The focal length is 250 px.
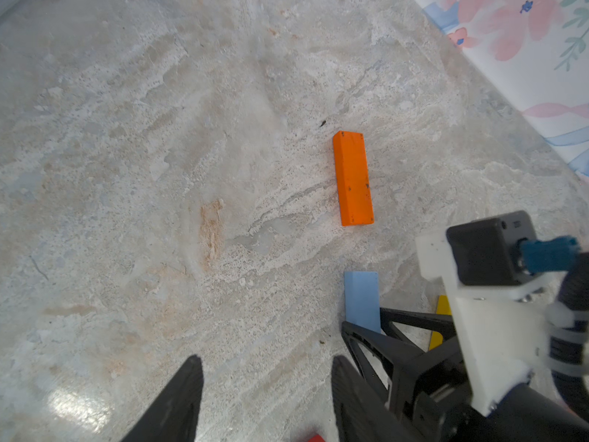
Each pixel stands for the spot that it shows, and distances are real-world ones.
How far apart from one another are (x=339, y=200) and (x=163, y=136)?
170 mm

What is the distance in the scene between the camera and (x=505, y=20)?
37.9cm

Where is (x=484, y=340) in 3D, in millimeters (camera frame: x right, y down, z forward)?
(98, 59, 139)

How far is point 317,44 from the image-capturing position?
0.28 m

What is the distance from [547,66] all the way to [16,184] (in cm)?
63.6

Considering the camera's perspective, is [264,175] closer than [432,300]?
Yes

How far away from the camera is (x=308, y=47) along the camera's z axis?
0.27 meters

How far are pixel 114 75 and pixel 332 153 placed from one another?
0.20 meters

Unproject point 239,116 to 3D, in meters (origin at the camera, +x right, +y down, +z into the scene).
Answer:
(-0.052, -0.091, 0.226)

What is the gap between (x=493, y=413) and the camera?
138mm

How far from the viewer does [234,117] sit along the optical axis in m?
0.22

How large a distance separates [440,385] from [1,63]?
353mm

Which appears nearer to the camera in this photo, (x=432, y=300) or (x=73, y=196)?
(x=73, y=196)

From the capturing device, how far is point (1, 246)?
5.56 inches

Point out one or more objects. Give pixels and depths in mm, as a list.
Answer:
- teal plug (551, 255): 122 mm
- white bracket (482, 337): 139 mm

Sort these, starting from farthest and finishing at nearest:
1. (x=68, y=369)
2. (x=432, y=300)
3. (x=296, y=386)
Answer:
(x=432, y=300)
(x=296, y=386)
(x=68, y=369)

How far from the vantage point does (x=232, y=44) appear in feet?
0.77

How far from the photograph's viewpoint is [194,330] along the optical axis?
183 millimetres
